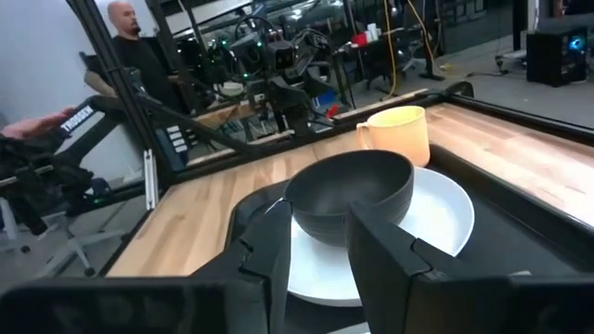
How far do I need to slide sideways to line up with the bowl @ 366,176 (cm)? Round it. Digits only. Positive means left.
Answer: -8
